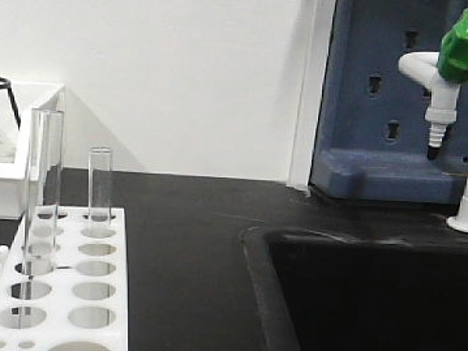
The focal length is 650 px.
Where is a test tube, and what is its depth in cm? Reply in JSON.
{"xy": [101, 159], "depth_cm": 41.2}
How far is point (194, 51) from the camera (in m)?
0.839
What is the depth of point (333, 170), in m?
0.797
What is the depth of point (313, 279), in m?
0.723
